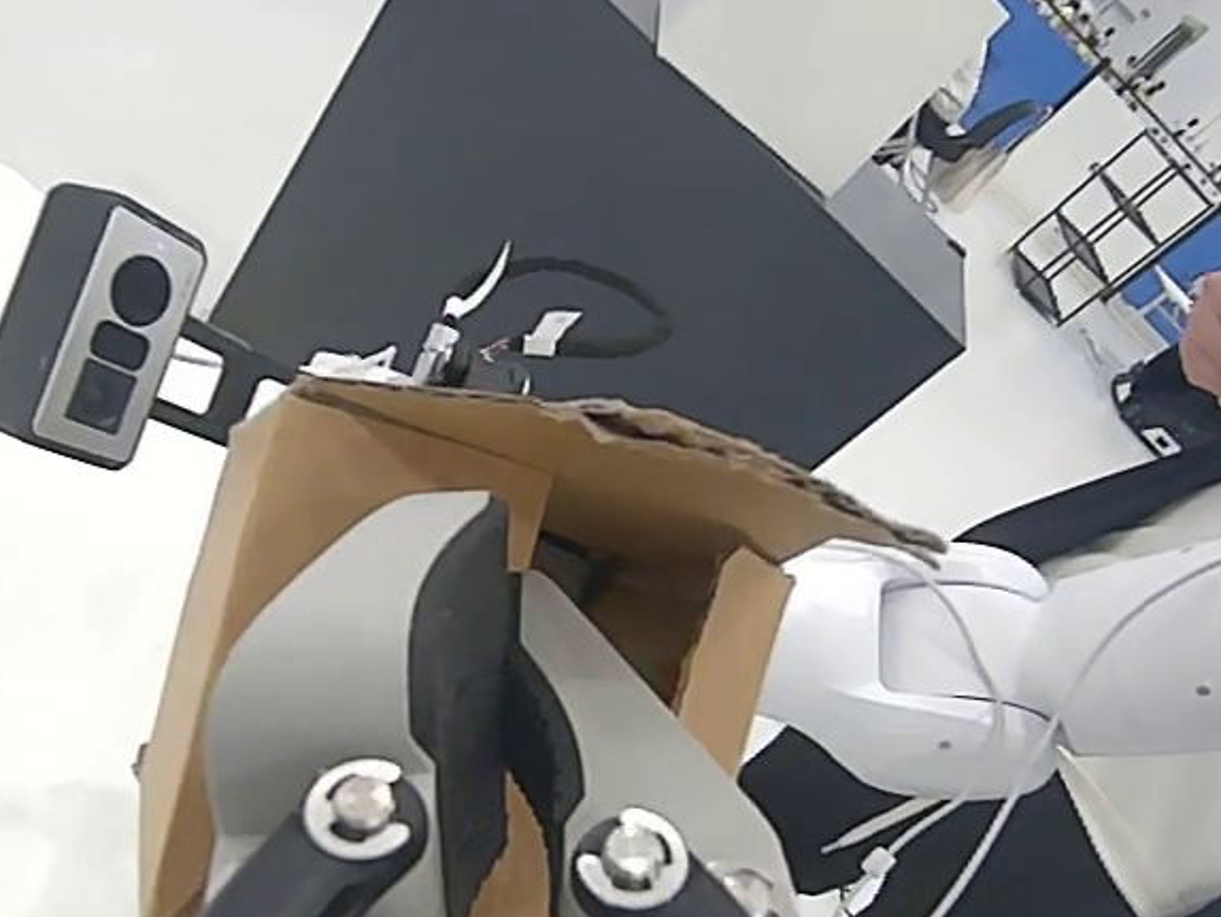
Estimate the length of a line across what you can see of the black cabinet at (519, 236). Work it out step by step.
Actual size ≈ 74.4 cm
Opposite edges: (319, 119), (858, 433)
Apparent size = √((858 - 319)² + (433 - 119)²) = 624 px
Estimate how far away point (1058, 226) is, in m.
5.522
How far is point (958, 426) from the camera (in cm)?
382.0
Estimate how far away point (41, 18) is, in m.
1.967
